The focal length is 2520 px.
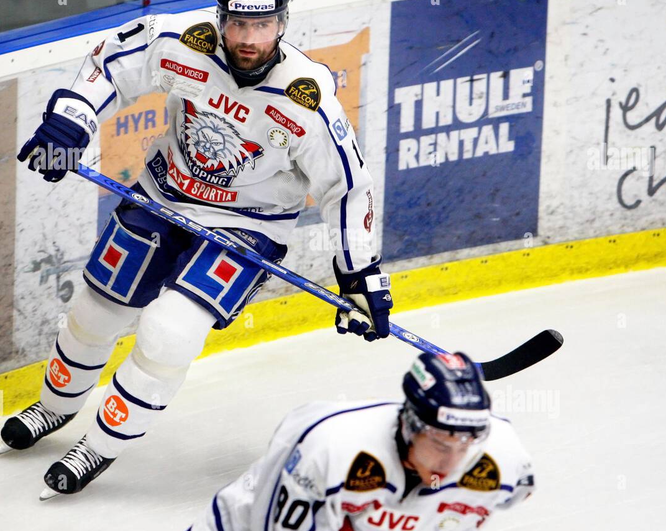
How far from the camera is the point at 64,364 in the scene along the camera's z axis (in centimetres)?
724

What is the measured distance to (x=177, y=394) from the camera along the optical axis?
842cm

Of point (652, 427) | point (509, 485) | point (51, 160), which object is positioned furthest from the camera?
point (652, 427)

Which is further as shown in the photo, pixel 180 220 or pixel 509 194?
pixel 509 194

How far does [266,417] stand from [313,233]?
4.43 feet

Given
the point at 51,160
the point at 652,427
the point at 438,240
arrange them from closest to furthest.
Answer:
the point at 51,160 → the point at 652,427 → the point at 438,240

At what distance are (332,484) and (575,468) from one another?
3494 millimetres

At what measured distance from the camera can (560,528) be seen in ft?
22.6

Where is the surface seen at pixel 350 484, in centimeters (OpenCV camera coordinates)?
(3, 37, 419)

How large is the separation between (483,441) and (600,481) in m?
3.40

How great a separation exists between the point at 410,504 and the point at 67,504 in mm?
2707

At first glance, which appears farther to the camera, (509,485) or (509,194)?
(509,194)

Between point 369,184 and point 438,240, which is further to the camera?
point 438,240

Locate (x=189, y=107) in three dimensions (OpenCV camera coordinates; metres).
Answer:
(-0.38, -0.42, 6.65)

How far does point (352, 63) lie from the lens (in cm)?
915

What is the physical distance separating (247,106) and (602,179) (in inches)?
164

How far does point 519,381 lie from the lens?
28.6 ft

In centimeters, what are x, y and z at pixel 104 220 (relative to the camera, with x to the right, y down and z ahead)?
(-75, -15, 827)

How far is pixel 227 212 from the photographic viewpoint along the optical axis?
686 cm

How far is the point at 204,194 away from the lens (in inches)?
269

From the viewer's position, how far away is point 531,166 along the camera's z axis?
10.2 meters

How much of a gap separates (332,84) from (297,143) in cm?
22

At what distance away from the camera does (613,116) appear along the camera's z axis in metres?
10.3
